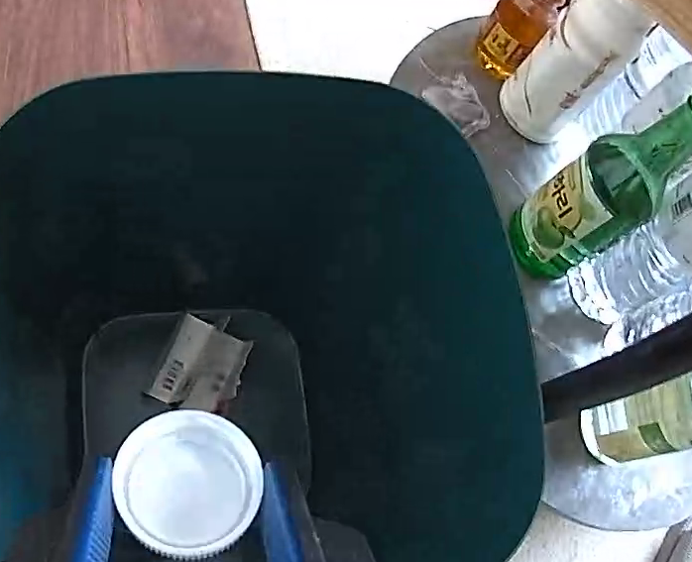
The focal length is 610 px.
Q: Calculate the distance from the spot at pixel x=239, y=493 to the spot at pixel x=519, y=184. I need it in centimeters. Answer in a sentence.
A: Taking depth into account, the spot at pixel x=239, y=493 and the spot at pixel x=519, y=184 are 41 centimeters apart.
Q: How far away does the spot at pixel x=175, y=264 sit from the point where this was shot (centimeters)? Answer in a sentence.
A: The z-distance from the camera to the spot at pixel x=175, y=264 is 42 centimeters.
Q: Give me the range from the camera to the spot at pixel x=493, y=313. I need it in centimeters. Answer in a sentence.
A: The depth of the spot at pixel x=493, y=313 is 27 centimeters.
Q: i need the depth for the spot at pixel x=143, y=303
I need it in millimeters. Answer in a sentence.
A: The spot at pixel x=143, y=303 appears at a camera distance of 464 millimeters.
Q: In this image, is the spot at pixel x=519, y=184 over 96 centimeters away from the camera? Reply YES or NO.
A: NO.
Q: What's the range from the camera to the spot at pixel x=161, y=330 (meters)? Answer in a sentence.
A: In this image, the depth of the spot at pixel x=161, y=330 is roughly 0.47 meters.
